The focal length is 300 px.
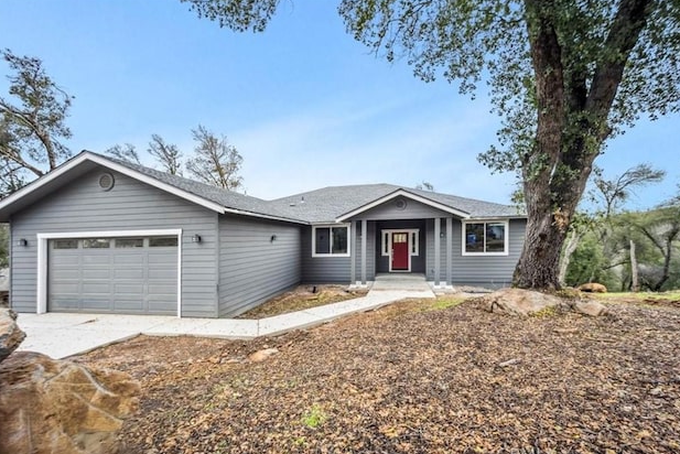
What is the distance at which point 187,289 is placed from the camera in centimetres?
723

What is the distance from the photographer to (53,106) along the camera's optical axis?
50.9ft

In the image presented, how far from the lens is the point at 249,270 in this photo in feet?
28.3

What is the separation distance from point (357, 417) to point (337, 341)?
7.30ft

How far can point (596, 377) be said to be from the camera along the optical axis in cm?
288

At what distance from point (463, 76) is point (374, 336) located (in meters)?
6.12

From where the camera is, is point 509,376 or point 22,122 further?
point 22,122

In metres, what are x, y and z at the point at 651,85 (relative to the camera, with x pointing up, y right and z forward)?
(2.79, 6.15, 5.81)

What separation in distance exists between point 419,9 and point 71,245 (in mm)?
10232

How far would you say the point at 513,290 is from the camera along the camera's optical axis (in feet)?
17.8

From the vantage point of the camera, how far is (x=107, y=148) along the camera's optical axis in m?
20.8

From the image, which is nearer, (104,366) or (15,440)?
(15,440)

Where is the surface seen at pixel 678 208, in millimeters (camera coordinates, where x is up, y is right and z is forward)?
(874, 16485, 14315)

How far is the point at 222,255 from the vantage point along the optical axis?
732 centimetres

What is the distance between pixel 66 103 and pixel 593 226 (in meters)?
22.8

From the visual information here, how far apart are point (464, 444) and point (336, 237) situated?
34.3ft

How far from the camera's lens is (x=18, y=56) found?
46.3ft

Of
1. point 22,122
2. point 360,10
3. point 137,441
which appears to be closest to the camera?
point 137,441

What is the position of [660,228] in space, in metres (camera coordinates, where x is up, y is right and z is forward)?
(-0.10, 16.36, 14.99)

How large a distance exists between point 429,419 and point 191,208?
6840 millimetres

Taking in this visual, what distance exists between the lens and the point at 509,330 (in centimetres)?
435

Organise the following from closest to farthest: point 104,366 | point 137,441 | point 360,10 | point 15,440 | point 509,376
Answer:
point 15,440
point 137,441
point 509,376
point 104,366
point 360,10

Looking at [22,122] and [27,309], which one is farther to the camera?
[22,122]
